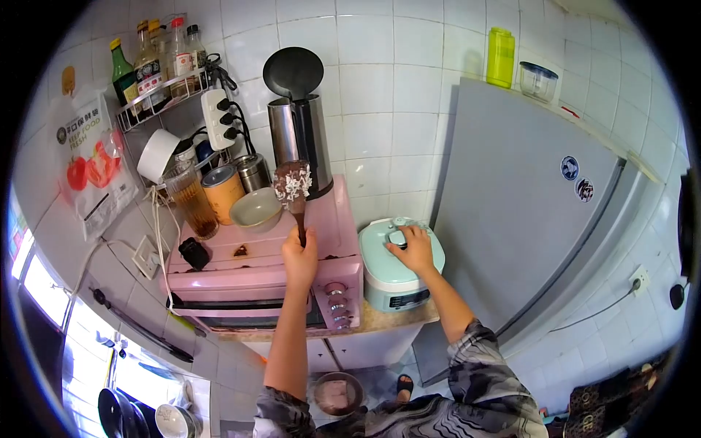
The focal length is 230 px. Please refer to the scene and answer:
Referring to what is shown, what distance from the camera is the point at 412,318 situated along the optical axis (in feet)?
2.15

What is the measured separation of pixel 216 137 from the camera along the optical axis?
1.538 feet

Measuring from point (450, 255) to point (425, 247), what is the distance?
293mm

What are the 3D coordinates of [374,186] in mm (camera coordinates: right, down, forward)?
(69, -133, 770)

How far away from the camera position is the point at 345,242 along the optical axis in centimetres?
46.6

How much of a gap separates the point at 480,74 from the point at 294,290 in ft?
2.55

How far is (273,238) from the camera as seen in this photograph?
479mm

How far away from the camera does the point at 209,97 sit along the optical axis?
1.344ft

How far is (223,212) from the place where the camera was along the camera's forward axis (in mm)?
490

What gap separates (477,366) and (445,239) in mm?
571

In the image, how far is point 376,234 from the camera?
64.0cm

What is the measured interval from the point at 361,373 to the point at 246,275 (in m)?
1.12

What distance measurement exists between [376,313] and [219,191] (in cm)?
58.2

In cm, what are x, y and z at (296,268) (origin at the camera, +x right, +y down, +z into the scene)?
(-9.8, 7.2, 36.6)

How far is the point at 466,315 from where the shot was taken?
38.3cm

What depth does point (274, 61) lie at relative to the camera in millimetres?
356

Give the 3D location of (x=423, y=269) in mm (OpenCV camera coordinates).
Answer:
(161, 104, 506)
